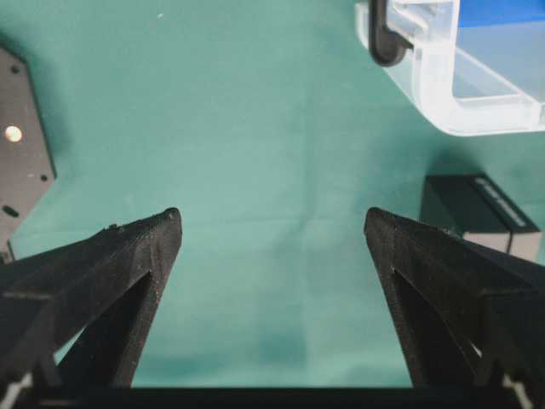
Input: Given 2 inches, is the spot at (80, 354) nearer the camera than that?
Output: no
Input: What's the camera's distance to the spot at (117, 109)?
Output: That's 15.4 inches.
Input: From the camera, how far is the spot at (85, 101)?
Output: Roughly 15.3 inches.
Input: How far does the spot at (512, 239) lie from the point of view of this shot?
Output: That's 14.0 inches.
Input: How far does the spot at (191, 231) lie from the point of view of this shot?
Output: 17.4 inches, roughly.
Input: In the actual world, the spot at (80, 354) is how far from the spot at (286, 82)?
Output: Estimated: 11.6 inches.
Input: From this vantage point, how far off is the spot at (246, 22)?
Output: The depth is 14.5 inches.
